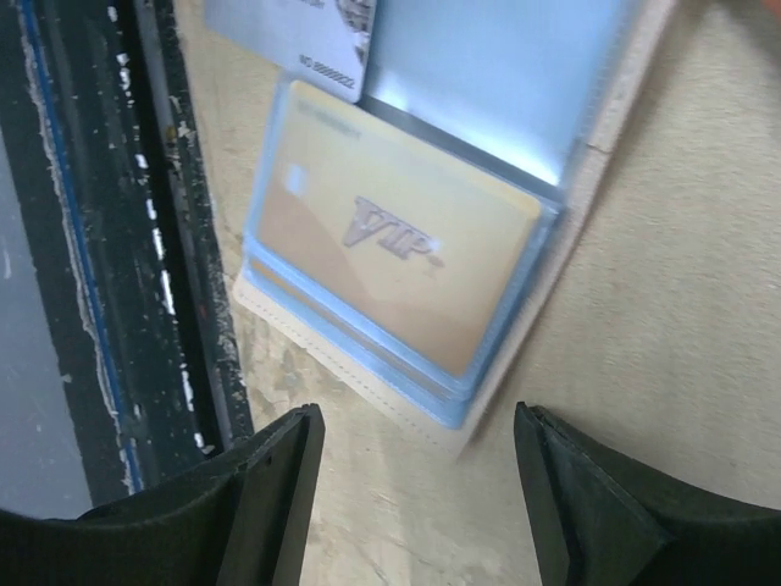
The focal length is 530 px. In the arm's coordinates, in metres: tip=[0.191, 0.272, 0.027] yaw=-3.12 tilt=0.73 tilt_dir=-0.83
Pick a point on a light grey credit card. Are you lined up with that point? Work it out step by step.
Light grey credit card: at (308, 36)
Going straight down, the gripper lands at: (432, 384)
Offset right in the image: about -0.047 m
Offset up in the image: about 0.097 m
Image right, in the arm's axes = (cos(yaw), sin(yaw)) = (cos(-3.12), sin(-3.12)) = (-1.000, -0.022)
Image up, in the arm's axes = (-sin(yaw), cos(yaw)) = (0.022, -1.000)
Move = offset right * image right + offset up * image up = -0.047 * (-1.000, -0.022) + 0.097 * (0.022, -1.000) = (0.049, -0.096) m
Target = tip + move = (0.191, 0.272) + (0.049, -0.096) = (0.240, 0.176) m
Length of the move = sqrt(0.049^2 + (-0.096)^2) = 0.108 m
Lined up (within 0.02 m)? 0.108 >= 0.02, so no
